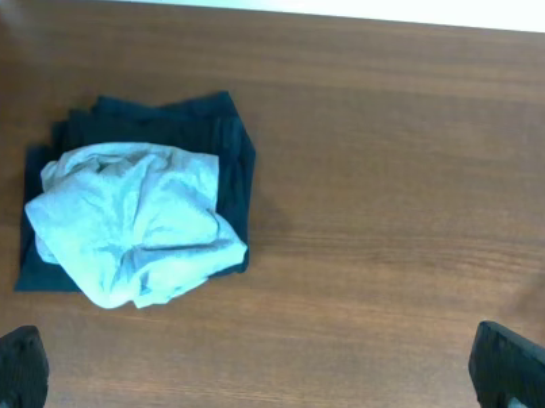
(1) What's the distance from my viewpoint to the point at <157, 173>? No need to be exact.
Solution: 48 centimeters
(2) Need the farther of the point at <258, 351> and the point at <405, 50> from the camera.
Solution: the point at <405, 50>
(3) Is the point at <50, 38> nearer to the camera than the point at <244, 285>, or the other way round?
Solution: the point at <244, 285>
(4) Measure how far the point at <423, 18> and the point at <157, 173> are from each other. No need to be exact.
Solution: 52 centimeters
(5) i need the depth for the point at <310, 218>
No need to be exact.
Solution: 58 centimeters
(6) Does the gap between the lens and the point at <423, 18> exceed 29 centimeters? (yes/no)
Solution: yes
